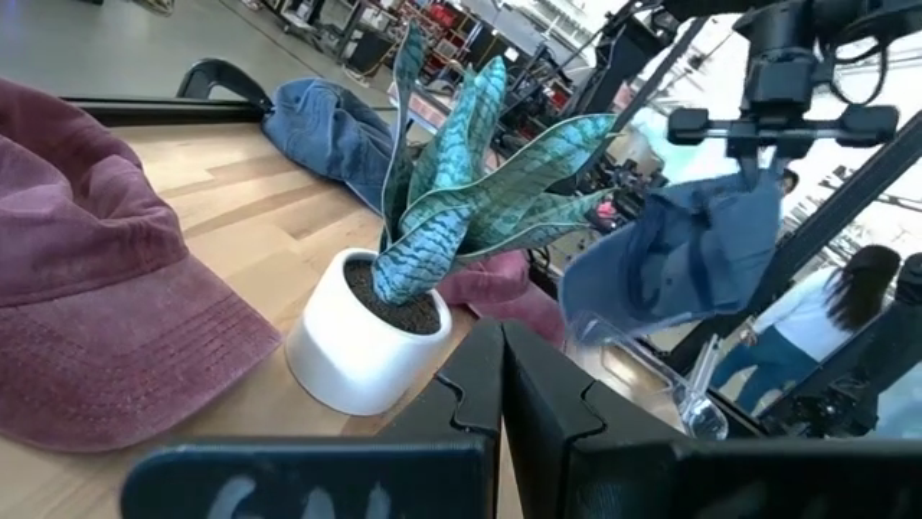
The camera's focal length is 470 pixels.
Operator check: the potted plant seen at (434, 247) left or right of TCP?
left
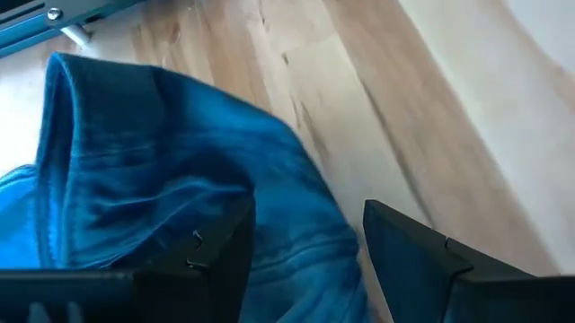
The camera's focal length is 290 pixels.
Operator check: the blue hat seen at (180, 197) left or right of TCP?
left
